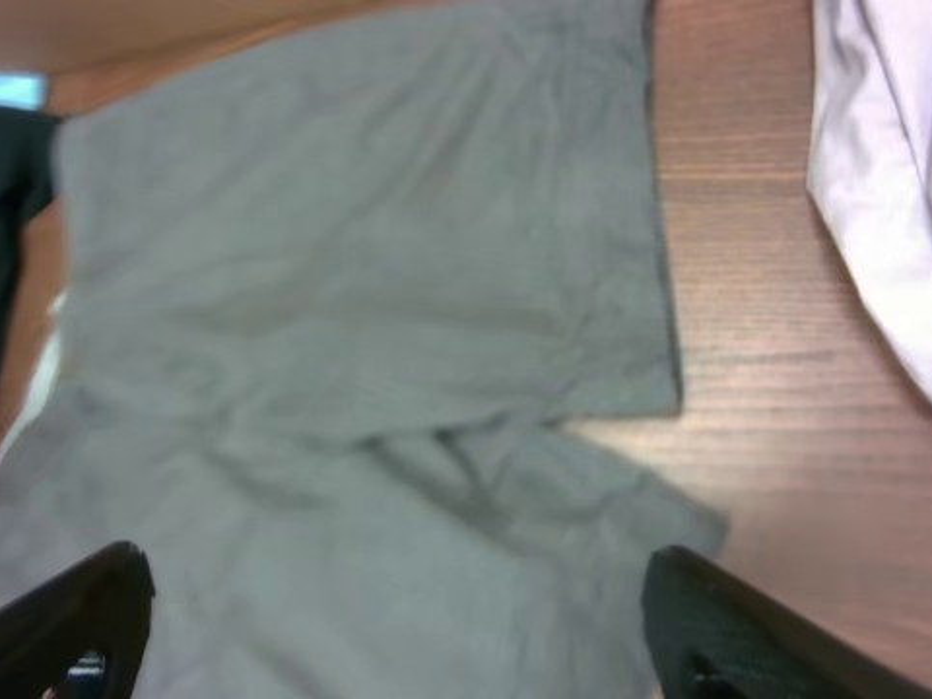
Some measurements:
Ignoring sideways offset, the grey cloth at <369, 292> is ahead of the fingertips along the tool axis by 33cm.
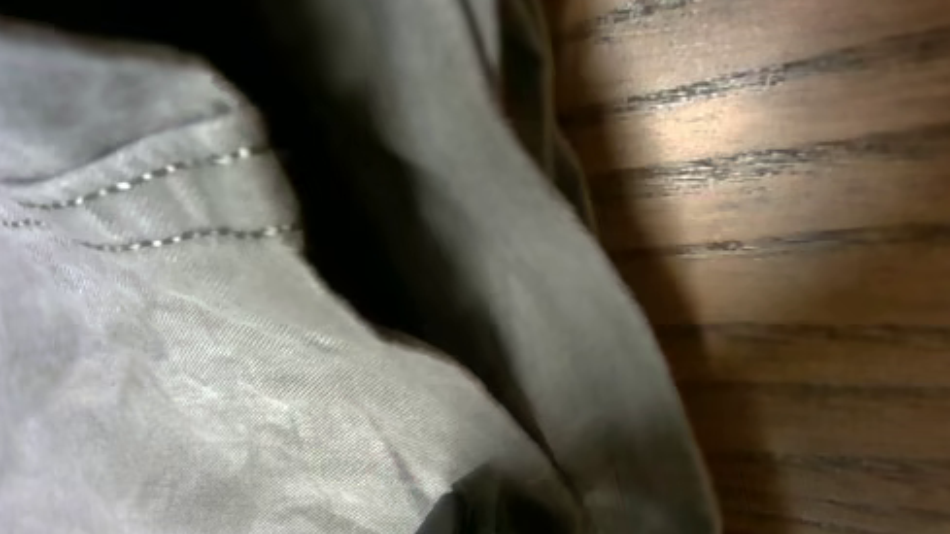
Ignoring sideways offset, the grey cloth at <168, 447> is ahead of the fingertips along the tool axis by 4cm.
